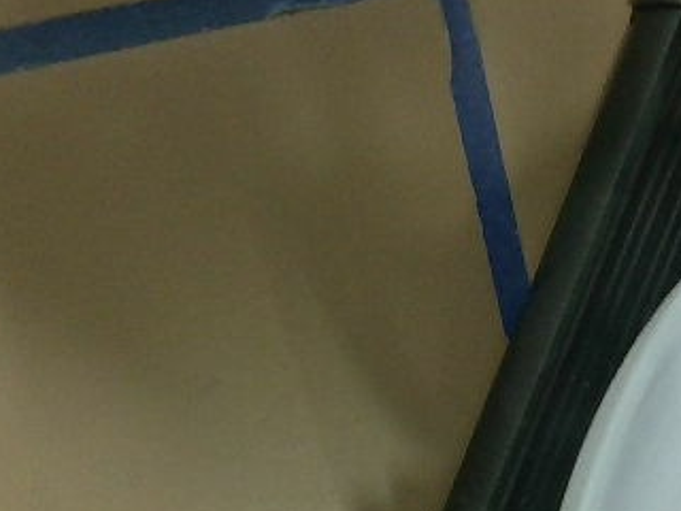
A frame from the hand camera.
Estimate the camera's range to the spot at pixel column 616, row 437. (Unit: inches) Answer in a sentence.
It's about 6.3 inches away.

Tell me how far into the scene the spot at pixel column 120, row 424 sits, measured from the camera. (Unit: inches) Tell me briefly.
Somewhere near 9.9 inches.

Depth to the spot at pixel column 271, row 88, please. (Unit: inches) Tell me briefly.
Somewhere near 9.8 inches.

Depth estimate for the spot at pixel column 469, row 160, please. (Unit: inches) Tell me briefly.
Close to 10.1 inches.

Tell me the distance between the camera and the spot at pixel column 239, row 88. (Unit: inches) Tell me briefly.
Depth: 9.8 inches.

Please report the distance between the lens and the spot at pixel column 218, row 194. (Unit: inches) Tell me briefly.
9.8 inches from the camera.

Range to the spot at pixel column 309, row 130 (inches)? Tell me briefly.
Depth: 9.9 inches.

